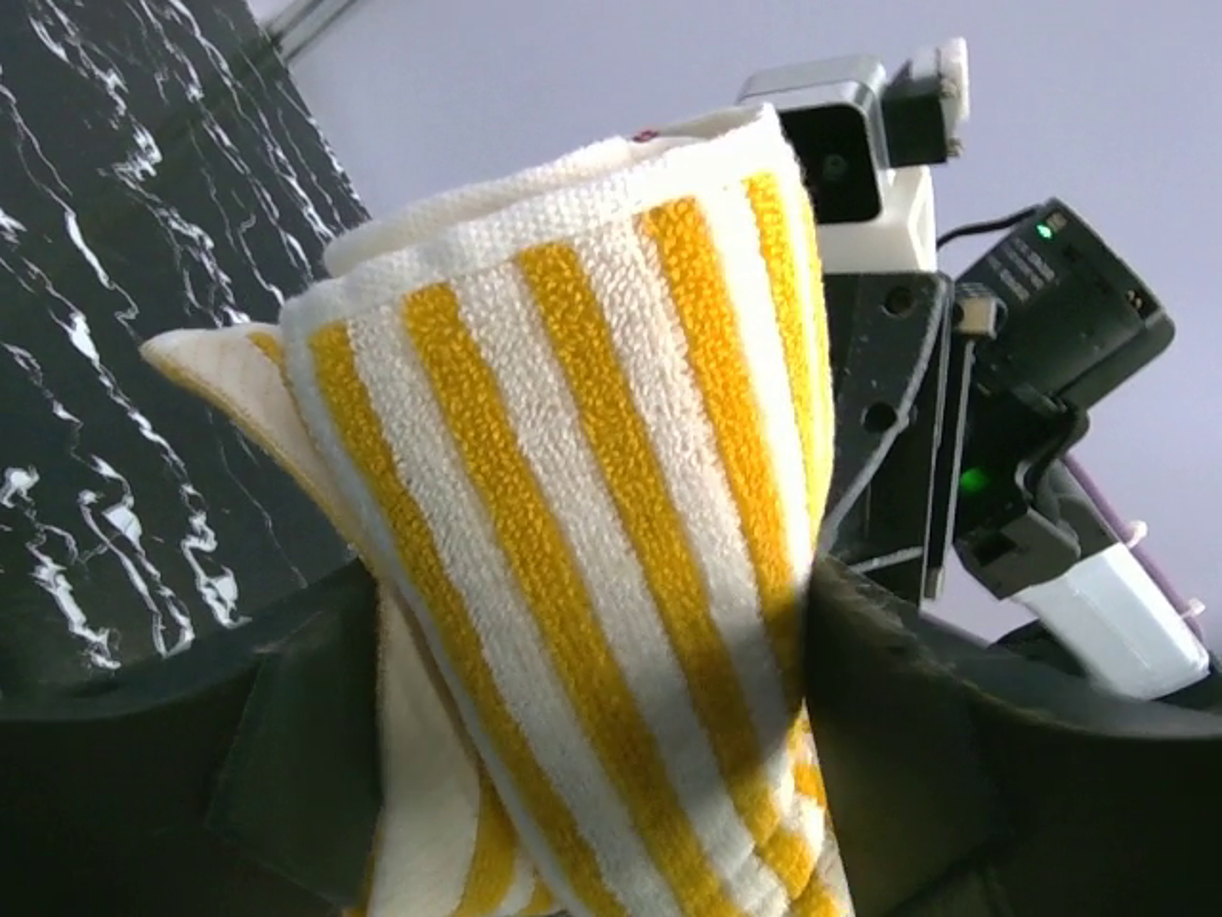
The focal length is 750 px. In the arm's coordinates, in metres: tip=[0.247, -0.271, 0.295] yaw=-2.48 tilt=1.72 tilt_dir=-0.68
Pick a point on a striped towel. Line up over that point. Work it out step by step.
Striped towel: pixel (558, 381)
Spot straight below the gripper: left of the image
Offset right in the image ≈ -0.049 m (measured in the arm's xy plane; from this camera angle, the point appears right of the landing spot)
Offset up in the image ≈ -0.028 m
Image right, in the arm's axes = (cos(yaw), sin(yaw)) = (cos(-2.48), sin(-2.48)) = (-0.789, -0.614)
Image up, in the arm's axes = (-sin(yaw), cos(yaw)) = (0.614, -0.789)
Move = offset right × image right + offset up × image up = -0.049 × (-0.789, -0.614) + (-0.028) × (0.614, -0.789) = (0.021, 0.052) m
Goal = tip + move = (0.247, -0.271) + (0.021, 0.052) = (0.268, -0.219) m
Length of the move = √(0.021² + 0.052²) = 0.056 m
Lined up to begin with (within 0.02 m)? 0.056 ≥ 0.02, so no
